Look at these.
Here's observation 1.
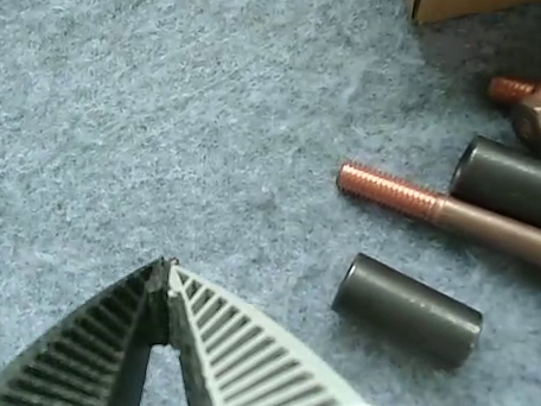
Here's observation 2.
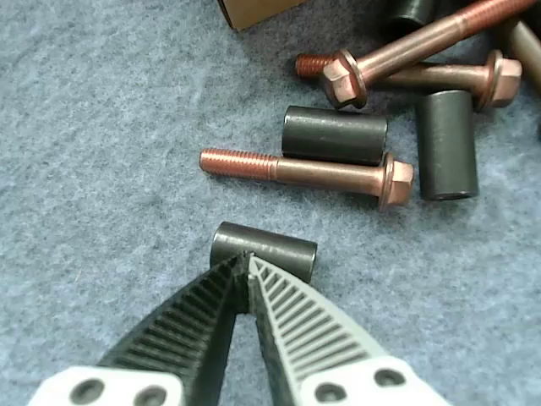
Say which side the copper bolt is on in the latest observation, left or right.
Right
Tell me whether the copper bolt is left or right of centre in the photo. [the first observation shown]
Right
